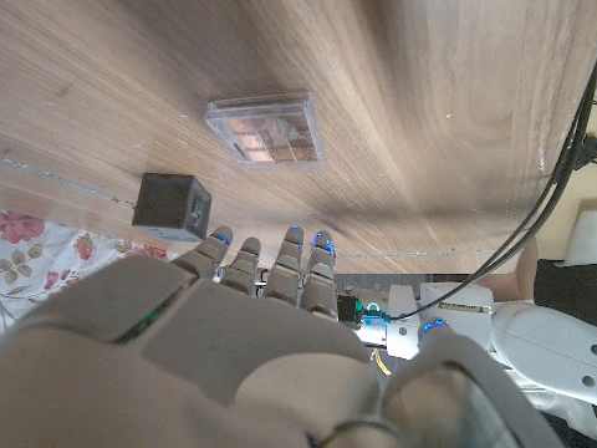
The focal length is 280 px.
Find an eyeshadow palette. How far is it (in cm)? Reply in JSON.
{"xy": [264, 128], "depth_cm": 19.1}
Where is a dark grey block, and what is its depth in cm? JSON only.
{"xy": [174, 204], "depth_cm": 27.5}
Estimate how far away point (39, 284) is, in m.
0.489
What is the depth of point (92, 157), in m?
0.266
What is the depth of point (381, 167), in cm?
23.9
